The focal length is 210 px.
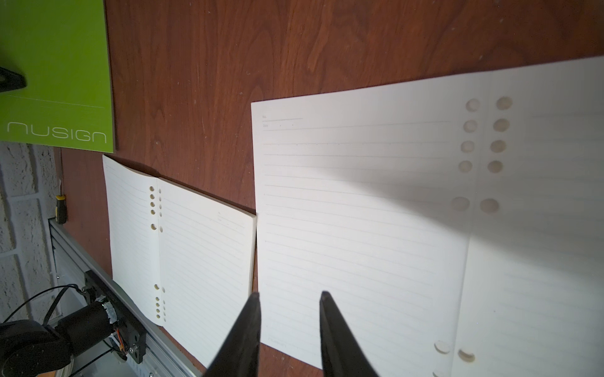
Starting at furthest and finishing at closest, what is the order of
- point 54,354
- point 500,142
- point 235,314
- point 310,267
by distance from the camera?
point 54,354 → point 235,314 → point 310,267 → point 500,142

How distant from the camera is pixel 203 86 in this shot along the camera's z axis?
7.64 inches

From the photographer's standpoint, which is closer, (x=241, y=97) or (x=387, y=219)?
(x=387, y=219)

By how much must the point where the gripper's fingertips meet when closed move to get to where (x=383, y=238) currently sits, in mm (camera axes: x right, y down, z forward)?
(57, -19, 44)

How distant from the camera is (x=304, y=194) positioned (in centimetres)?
16.1

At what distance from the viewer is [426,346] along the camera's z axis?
0.14 metres

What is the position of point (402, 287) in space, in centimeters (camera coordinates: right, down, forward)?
(7.0, 6.2, 13.8)

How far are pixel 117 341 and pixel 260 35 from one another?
0.53 m

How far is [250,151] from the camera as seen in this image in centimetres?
18.0

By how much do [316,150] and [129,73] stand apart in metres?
0.25

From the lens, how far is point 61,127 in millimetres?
271

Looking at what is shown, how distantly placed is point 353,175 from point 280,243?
82mm

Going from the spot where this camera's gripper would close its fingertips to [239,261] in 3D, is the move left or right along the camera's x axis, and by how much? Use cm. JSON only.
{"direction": "left", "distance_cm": 5.5}

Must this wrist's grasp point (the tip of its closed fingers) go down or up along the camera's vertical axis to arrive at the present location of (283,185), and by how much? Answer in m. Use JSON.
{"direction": "up", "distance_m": 0.052}

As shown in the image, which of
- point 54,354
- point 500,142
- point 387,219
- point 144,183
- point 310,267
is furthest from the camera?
point 54,354

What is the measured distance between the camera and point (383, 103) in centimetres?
12.7

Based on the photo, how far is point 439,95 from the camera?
11.3 cm

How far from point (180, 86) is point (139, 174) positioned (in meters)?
0.13

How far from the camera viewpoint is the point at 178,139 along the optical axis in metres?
0.22

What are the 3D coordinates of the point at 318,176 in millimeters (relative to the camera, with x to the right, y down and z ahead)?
(17, -7, 153)

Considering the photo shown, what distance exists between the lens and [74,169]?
381 millimetres

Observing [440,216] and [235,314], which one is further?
[235,314]

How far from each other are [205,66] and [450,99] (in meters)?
0.19

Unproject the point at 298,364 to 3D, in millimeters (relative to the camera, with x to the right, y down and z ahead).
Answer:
(3, 152, 194)

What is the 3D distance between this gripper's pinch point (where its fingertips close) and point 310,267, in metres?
0.08

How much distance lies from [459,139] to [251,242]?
0.553 ft

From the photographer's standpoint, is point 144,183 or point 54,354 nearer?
point 144,183
